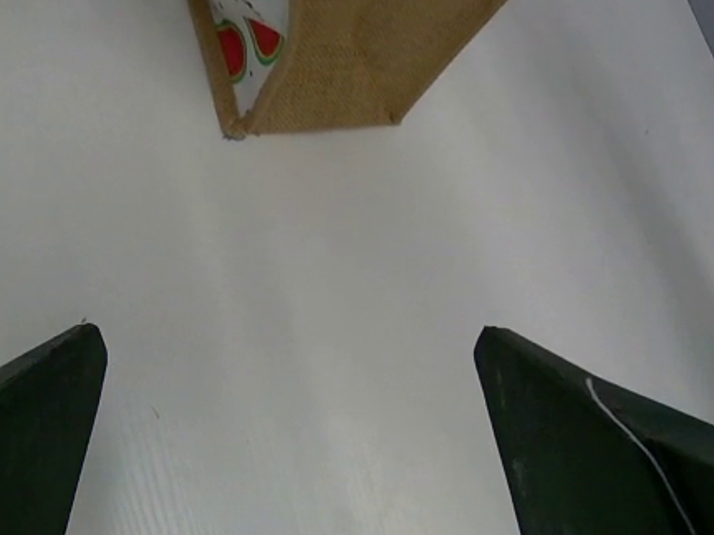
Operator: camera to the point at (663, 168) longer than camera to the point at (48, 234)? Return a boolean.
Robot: true
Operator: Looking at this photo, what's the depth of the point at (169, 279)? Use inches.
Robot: roughly 13.7 in
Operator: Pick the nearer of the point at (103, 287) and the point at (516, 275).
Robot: the point at (103, 287)
